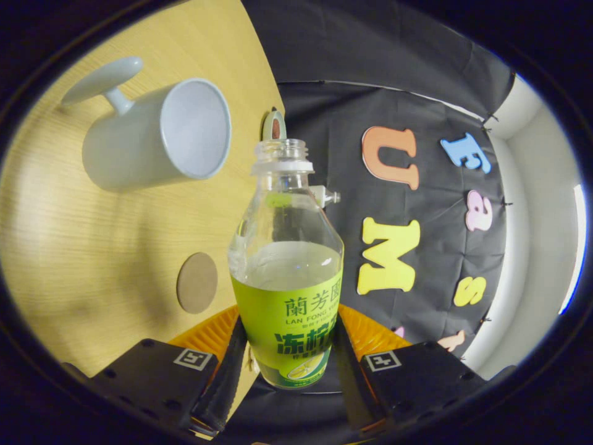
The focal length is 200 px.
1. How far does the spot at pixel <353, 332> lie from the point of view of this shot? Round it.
About 10 centimeters
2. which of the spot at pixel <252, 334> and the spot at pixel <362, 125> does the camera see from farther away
The spot at pixel <362, 125>
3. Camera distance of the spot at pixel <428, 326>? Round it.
About 69 centimeters
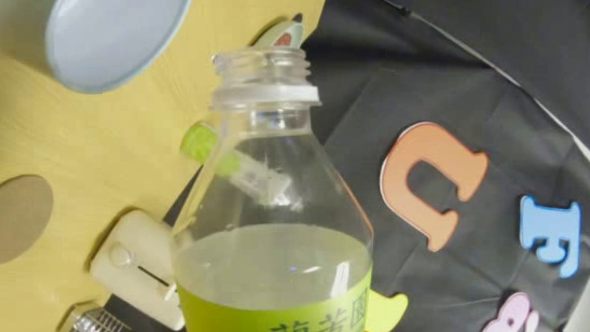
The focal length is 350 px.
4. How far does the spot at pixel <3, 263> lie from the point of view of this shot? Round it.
About 28 centimeters
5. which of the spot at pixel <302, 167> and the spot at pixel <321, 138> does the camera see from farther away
The spot at pixel <321, 138>
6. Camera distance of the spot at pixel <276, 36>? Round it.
About 59 centimeters
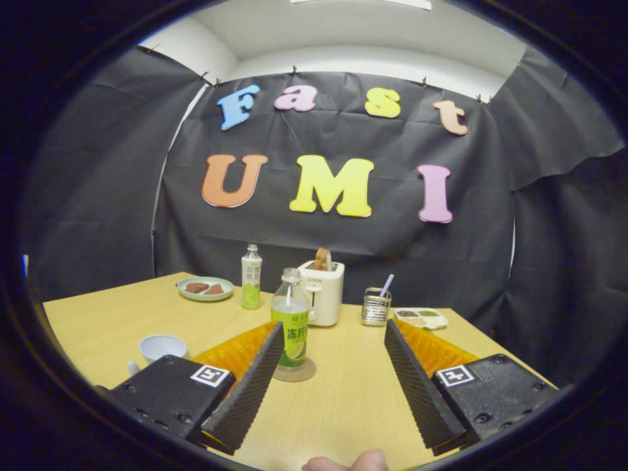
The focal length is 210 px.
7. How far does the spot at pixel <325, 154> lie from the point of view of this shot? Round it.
About 83 centimeters
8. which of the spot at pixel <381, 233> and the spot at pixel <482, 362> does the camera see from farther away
The spot at pixel <381, 233>
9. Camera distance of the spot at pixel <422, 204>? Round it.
About 74 centimeters
